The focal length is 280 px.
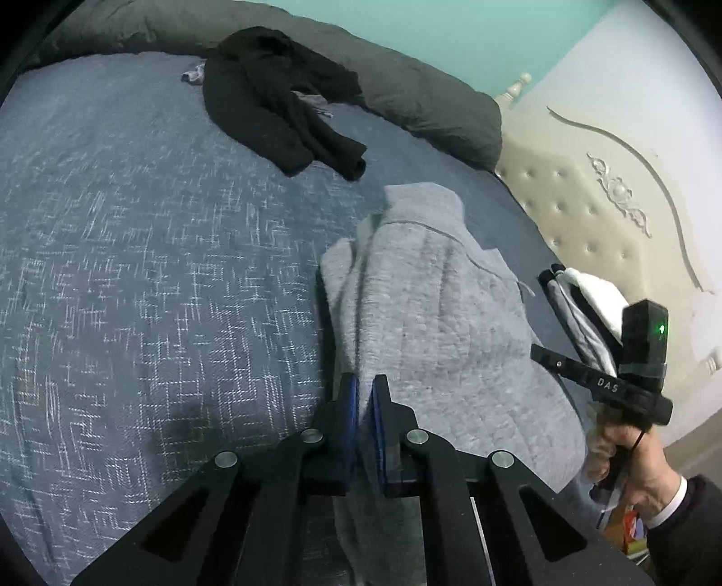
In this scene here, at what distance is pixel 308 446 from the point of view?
72mm

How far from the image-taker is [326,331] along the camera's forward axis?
0.642ft

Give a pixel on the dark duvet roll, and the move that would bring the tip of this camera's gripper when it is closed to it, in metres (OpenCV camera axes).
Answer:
[428,104], offset (0.206, -0.666, 0.554)

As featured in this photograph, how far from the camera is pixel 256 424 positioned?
13.6 cm

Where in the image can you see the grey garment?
(433,325)

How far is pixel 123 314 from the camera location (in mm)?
116

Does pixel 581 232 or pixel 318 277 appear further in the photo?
pixel 581 232

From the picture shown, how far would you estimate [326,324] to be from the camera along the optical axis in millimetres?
200

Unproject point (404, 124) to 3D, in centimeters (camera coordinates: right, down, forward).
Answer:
(12.9, -56.2, 72.1)

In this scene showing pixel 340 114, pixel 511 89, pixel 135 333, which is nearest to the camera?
pixel 135 333

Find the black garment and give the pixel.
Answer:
(280,99)

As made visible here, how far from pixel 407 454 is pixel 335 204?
27.7cm

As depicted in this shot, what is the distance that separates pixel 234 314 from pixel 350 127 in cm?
52.6

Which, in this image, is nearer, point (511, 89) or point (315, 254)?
point (315, 254)

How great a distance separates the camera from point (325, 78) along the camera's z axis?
0.495 metres

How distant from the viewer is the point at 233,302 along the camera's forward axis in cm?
16.6

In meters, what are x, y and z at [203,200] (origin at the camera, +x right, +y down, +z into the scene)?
(-0.132, -0.087, 0.191)

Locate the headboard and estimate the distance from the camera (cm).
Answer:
[586,217], 71.0 cm

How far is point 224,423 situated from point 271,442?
28 mm

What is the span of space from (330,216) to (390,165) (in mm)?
283

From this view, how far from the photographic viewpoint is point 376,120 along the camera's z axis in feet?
2.114
